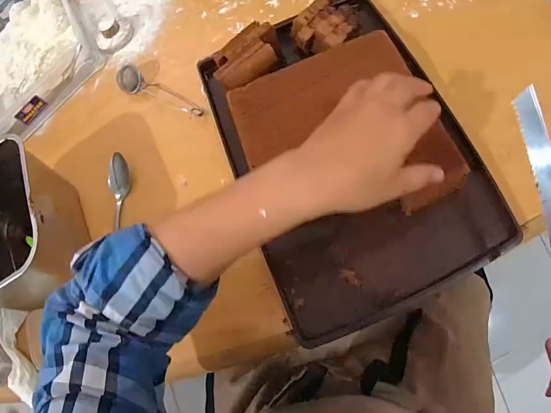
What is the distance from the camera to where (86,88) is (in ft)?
1.799

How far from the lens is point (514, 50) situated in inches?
15.91

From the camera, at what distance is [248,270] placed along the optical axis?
40.1cm

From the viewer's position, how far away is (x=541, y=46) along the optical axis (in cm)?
39.5

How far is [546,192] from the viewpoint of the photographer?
24.6cm

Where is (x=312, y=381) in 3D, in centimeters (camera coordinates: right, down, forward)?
(4.4, 23.3, 48.6)

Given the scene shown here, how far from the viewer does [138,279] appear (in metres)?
0.269

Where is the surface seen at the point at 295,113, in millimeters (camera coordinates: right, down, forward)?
(19, -93, 392)

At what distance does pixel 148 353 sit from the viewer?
27.9cm

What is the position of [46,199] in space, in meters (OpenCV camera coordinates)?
(-0.261, 0.002, 0.401)

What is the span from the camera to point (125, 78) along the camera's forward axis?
515 millimetres

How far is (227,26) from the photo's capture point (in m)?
0.518
